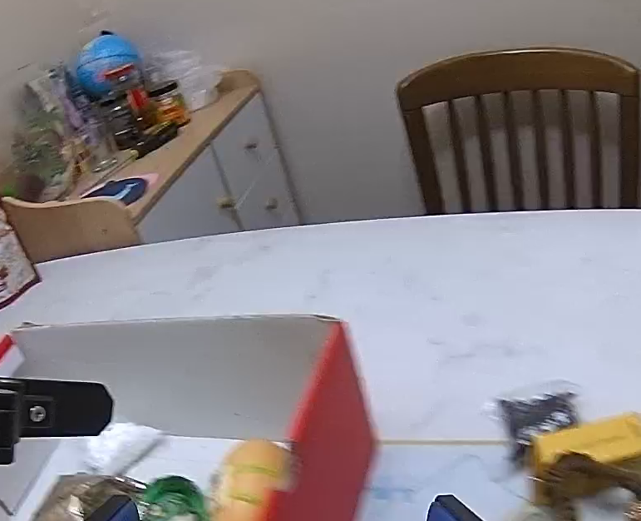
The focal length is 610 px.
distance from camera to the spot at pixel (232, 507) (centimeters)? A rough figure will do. 33
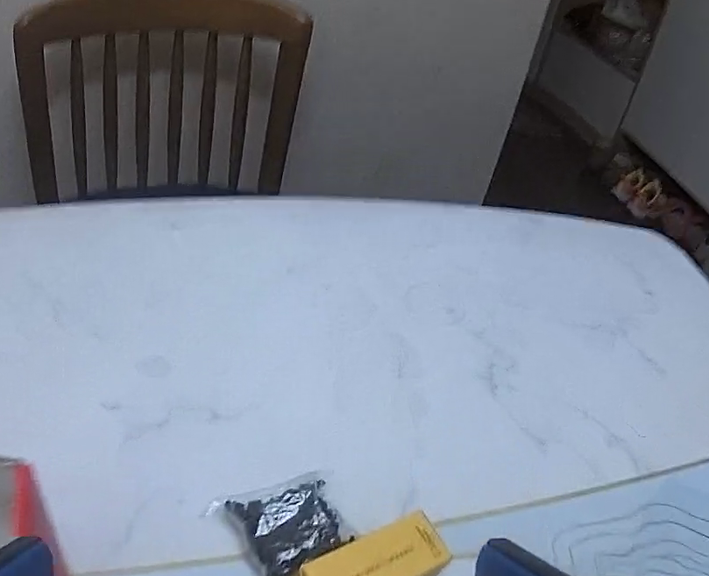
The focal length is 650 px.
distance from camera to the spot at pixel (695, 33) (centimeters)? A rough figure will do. 171
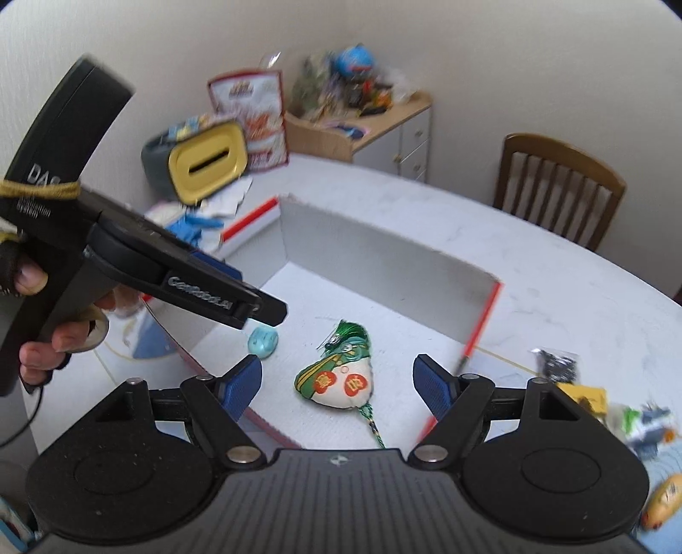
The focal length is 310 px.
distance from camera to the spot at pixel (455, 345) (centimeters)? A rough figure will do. 34
